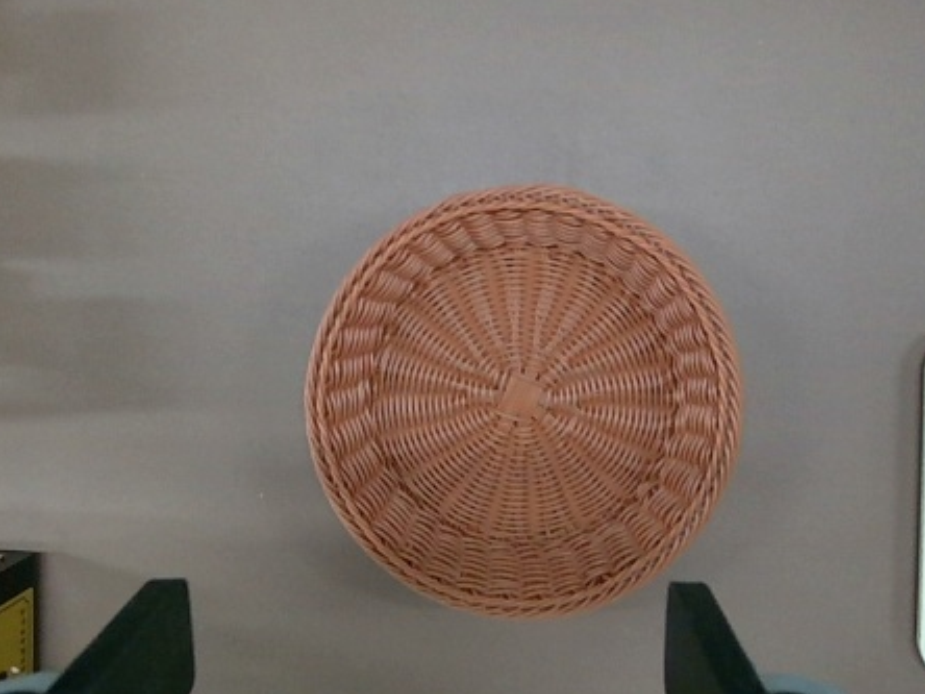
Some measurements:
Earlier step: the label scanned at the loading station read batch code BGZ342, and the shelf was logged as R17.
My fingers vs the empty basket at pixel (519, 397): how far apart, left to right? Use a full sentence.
The arm's lateral step to align the jaws with the empty basket at pixel (519, 397) is 3.2 cm to the right.
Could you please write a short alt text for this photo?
A round, brown woven basket sits empty on a plain grey surface, seen from above between two dark gripper fingers.
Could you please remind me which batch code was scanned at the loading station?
The batch code scanned at the loading station was BGZ342.
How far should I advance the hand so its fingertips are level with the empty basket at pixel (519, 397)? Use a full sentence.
Only counting the approach direction, the empty basket at pixel (519, 397) is forward of the fingertip plane by 42.1 cm.
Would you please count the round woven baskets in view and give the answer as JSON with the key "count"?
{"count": 1}
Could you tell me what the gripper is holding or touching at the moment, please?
The gripper doesn't appear to be holding or touching anything.
